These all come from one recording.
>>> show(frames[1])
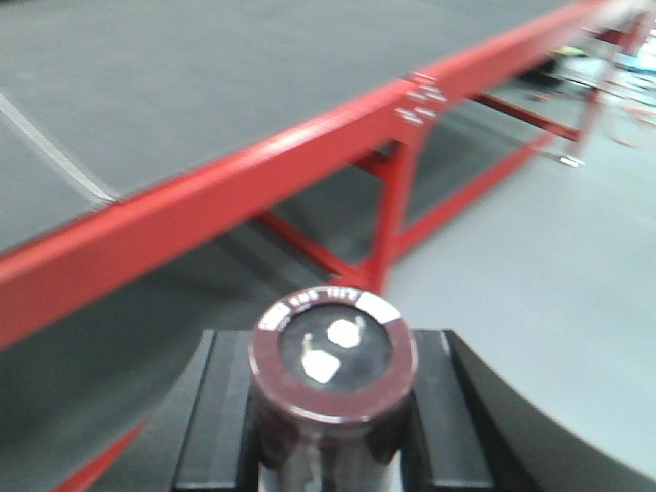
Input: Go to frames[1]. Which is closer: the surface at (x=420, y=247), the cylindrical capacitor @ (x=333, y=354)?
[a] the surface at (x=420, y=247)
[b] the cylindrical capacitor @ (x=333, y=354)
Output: [b]
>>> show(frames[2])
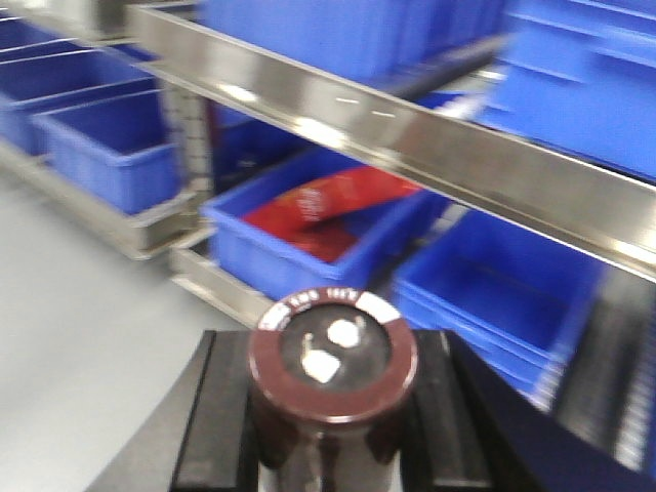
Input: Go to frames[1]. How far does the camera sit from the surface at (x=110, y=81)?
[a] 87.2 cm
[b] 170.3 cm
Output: [a]
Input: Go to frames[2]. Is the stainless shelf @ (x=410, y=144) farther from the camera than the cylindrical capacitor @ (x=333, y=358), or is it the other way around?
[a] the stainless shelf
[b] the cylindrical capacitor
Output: [a]
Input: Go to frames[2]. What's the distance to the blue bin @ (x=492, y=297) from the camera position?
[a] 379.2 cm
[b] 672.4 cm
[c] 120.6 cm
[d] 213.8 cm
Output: [c]
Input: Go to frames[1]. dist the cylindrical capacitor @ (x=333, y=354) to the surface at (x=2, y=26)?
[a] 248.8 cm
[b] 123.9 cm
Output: [b]
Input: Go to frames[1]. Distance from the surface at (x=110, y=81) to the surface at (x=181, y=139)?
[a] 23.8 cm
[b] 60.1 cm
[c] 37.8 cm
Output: [a]
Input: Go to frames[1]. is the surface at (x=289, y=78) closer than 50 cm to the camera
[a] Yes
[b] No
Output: [b]
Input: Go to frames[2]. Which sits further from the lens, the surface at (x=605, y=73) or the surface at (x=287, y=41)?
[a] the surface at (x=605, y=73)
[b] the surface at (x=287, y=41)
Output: [b]
